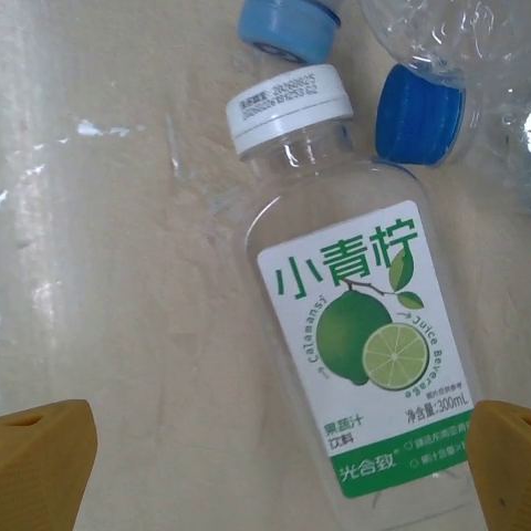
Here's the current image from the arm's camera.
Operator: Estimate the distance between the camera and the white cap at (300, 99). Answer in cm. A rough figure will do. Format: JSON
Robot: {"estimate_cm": 13}
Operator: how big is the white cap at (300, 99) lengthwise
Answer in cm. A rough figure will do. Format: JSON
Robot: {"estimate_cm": 4}
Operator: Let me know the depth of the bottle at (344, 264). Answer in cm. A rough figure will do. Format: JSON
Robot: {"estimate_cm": 13}
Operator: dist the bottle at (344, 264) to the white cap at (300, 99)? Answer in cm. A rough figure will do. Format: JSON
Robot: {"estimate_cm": 5}
